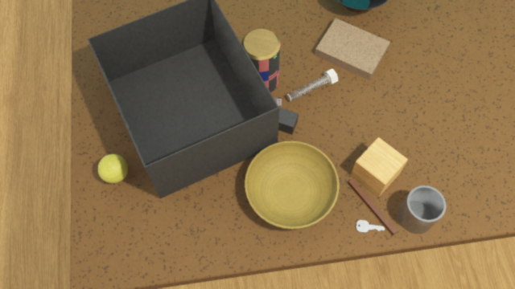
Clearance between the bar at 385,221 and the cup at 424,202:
1.5 cm
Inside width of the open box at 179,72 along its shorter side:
22.3 cm
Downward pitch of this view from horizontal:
64°
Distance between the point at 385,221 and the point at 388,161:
10.0 cm
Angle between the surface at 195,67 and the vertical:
90°
